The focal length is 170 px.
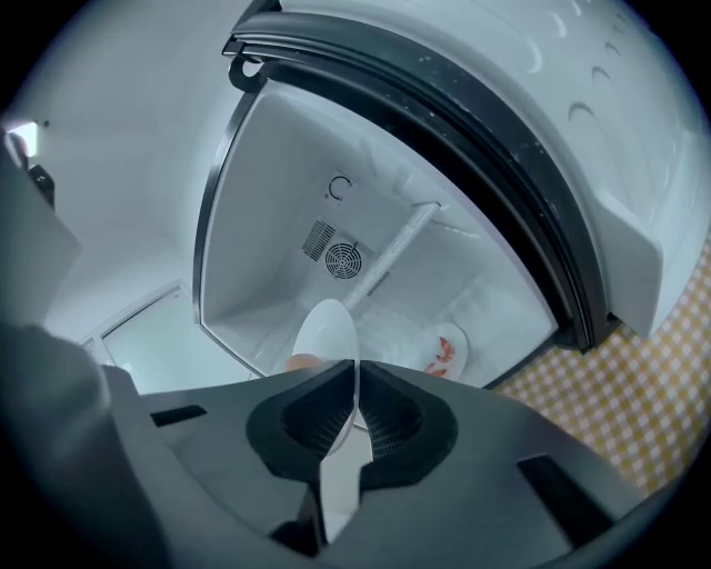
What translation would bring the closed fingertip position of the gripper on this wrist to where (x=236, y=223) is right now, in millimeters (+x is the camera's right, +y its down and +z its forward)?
(-153, -128, 83)

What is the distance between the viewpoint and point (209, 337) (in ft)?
0.840

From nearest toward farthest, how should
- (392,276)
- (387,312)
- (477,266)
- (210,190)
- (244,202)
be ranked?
(210,190) → (244,202) → (477,266) → (392,276) → (387,312)

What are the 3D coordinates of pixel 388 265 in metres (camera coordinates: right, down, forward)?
(0.035, -0.016, 0.181)

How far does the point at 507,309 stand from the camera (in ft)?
0.700

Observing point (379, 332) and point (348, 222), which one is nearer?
point (348, 222)

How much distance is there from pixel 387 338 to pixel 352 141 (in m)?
0.430

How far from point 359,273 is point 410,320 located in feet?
0.577

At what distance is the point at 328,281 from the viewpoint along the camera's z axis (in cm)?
40.1

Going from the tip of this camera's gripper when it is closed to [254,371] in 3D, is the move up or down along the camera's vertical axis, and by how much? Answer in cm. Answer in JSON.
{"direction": "down", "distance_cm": 11.8}

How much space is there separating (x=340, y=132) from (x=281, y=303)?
1.251ft

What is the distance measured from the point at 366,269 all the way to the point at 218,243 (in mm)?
273

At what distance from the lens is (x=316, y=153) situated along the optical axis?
219 mm

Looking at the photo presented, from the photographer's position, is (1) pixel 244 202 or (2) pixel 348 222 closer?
(1) pixel 244 202

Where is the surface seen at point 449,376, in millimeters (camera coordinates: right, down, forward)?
(153, 158, 233)

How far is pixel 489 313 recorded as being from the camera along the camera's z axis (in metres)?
0.243

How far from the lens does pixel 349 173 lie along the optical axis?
11.64 inches

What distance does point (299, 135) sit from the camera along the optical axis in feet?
0.518

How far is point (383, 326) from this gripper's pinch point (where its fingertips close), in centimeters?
33.5

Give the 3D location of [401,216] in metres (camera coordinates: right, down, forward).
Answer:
(0.089, -0.125, 0.311)

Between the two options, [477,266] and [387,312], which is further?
[387,312]

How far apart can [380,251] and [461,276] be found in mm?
187

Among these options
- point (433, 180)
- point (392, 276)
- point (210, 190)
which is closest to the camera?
point (433, 180)

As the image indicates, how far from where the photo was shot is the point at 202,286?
201mm

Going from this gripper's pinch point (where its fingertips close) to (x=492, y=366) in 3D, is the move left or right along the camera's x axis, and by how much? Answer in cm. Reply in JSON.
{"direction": "right", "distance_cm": 20.5}

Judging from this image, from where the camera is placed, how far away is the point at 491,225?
0.373ft

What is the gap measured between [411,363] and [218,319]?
40.3 cm
